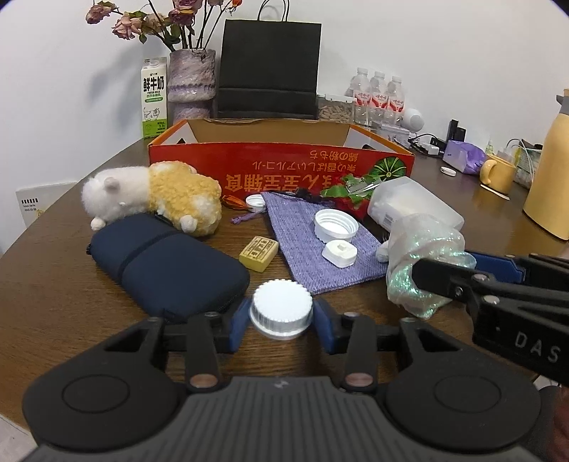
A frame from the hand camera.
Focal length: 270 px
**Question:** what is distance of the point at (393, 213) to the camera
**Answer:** 23.3 centimetres

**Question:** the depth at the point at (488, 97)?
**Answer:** 71.9 centimetres

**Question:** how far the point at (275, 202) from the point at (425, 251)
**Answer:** 16.3 centimetres

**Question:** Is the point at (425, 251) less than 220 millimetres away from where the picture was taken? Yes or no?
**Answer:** yes

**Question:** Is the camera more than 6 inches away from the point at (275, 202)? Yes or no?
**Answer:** yes

